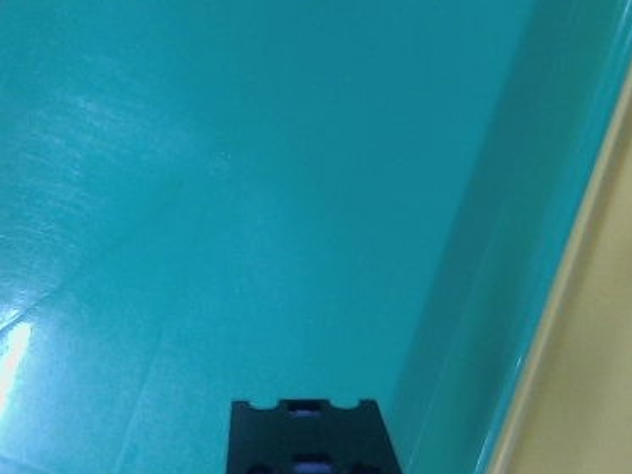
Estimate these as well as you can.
distance from camera to the spot at (558, 315)? Roughly is fine. Reply in plain English.
About 0.31 m.
Is the distance from the camera to the spot at (338, 413) smaller than the distance from the camera to the spot at (171, 107)? Reply YES or NO.
YES
What's the camera depth reading for the spot at (627, 254)? Roughly is fine. Reply in plain English.
Roughly 0.31 m.
